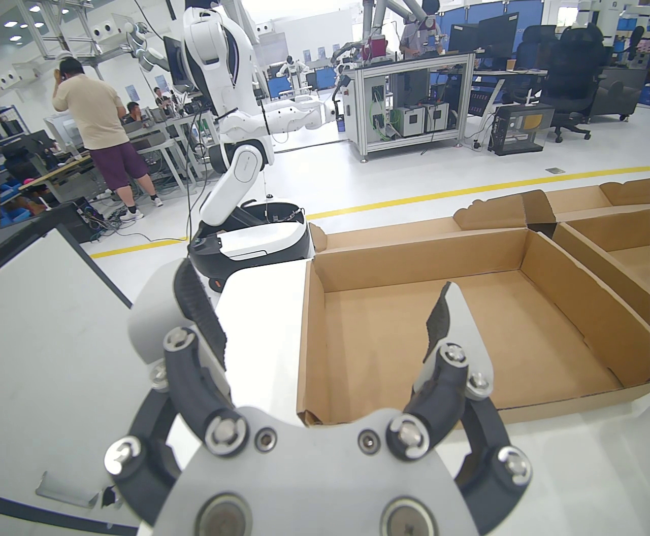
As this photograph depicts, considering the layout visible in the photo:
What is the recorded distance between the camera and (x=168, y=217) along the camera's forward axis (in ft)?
8.57

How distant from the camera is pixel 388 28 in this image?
2.82 meters

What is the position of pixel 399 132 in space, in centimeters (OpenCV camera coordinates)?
(97.5, -162.3, 278.2)

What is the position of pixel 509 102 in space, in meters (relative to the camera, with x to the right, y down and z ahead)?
(2.422, -2.124, 2.831)

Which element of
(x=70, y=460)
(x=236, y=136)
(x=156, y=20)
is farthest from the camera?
(x=156, y=20)

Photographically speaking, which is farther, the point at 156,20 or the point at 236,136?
the point at 156,20

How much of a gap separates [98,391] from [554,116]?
4.32 m

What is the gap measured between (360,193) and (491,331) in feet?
7.01

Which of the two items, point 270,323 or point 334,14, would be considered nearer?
point 270,323

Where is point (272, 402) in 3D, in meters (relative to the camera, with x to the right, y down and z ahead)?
(-0.053, 0.159, 0.289)

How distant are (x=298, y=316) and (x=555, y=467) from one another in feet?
1.05

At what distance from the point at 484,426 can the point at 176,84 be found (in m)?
1.37

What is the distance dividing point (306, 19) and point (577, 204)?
5410mm

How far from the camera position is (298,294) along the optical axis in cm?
42.0

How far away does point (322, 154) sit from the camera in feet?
10.70

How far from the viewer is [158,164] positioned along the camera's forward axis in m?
3.44

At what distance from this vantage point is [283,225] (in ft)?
4.55

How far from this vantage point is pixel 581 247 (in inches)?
11.34

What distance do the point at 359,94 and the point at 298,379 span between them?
3004 millimetres

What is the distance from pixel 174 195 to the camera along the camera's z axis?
304.9 centimetres

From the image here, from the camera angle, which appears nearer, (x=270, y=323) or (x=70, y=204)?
(x=270, y=323)

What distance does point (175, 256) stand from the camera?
200.1 cm

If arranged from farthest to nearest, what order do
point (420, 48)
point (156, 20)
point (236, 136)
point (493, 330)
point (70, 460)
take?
point (156, 20)
point (420, 48)
point (236, 136)
point (70, 460)
point (493, 330)
